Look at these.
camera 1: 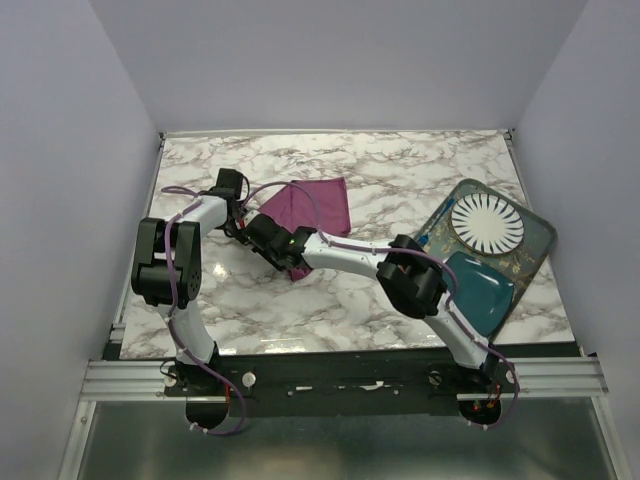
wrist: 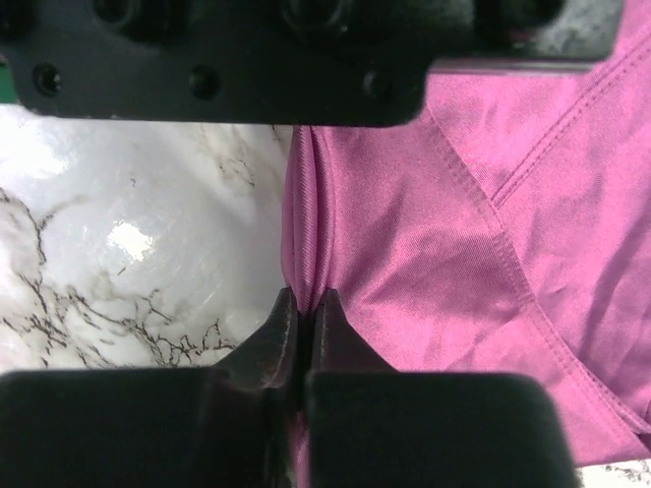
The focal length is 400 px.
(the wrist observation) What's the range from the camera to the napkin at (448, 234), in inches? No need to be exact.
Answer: It's roughly 6 inches from the lens.
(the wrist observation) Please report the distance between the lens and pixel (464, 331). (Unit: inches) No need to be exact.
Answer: 7 inches or so.
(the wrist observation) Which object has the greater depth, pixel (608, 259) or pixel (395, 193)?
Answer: The farther one is pixel (608, 259).
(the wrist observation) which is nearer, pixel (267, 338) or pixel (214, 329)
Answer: Pixel (267, 338) is the nearer one.
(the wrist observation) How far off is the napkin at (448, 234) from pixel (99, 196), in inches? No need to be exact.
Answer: My estimate is 5 inches.
